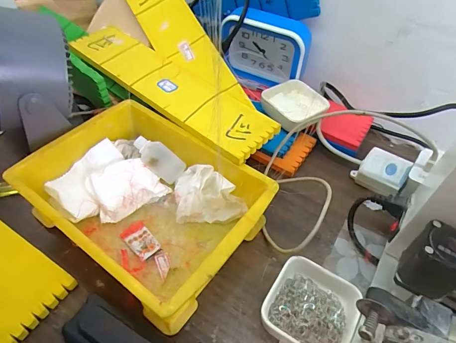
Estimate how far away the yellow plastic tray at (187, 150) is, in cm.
37.7
